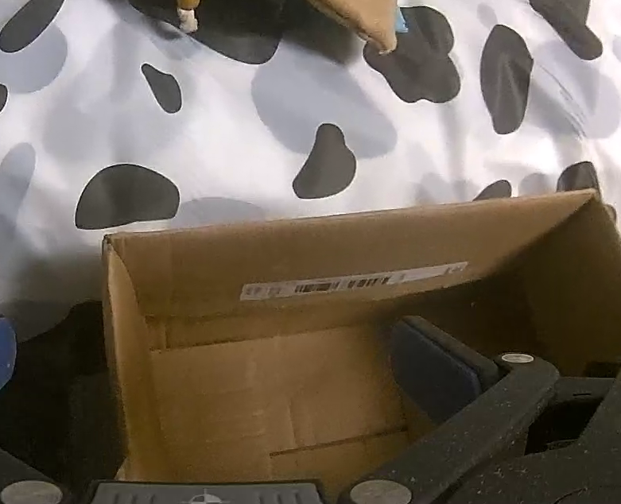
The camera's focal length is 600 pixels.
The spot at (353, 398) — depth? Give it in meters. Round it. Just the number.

0.38

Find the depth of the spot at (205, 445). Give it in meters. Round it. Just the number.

0.35

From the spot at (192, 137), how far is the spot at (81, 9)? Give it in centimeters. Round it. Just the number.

10

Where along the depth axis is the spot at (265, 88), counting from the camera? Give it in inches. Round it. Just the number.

12

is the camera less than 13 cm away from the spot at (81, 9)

Nope

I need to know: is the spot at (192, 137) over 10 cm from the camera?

Yep

